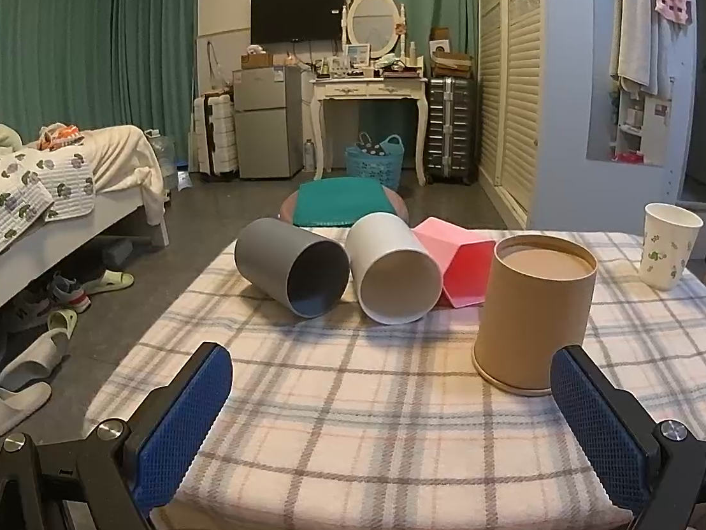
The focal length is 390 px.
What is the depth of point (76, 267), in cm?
130.6
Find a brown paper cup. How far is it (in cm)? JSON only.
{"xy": [540, 278], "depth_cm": 21.9}
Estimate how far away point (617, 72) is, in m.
1.197
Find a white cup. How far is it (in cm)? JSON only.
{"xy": [671, 229], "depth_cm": 32.8}
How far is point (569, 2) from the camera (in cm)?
113.2
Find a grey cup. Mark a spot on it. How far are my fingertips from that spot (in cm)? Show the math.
Where the fingertips would meet: at (388, 338), depth ≈ 13.1 cm
Grey cup: at (267, 246), depth ≈ 33.3 cm
Ahead = object depth - fingertip depth = 33.3 - 13.1 = 20.2 cm
Right of the fingertips ≈ -10.6 cm
Down from the fingertips ≈ -2.6 cm
Distance = sqrt(ahead^2 + right^2 + down^2) = sqrt(20.2^2 + (-10.6)^2 + (-2.6)^2) = 23.0 cm
